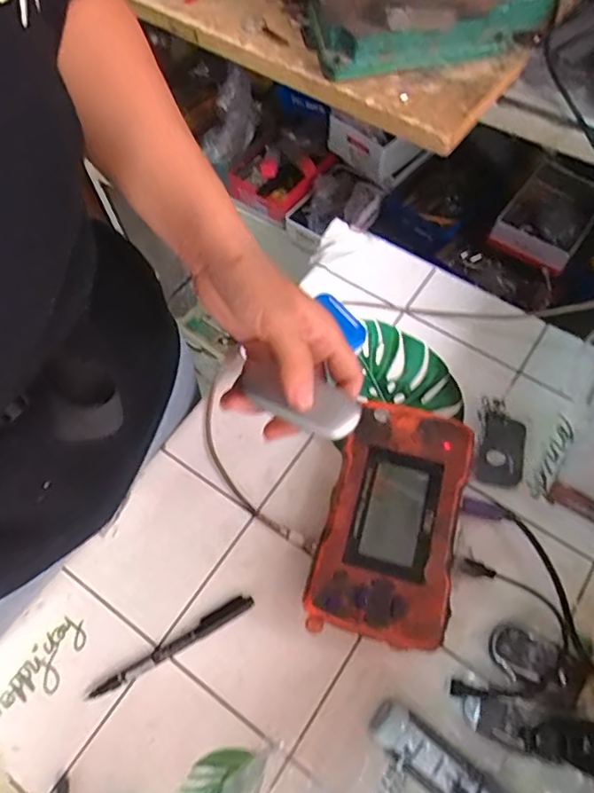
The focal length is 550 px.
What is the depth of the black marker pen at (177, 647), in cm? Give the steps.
Edge pixels: (91, 699), (251, 597)
Real size across the view ≈ 14.0 cm
Apparent size = sqrt((251 - 91)^2 + (699 - 597)^2) = 190 px
Distance = focal length * real size / apparent size = 550 * 14.0 / 190 = 40.5 cm
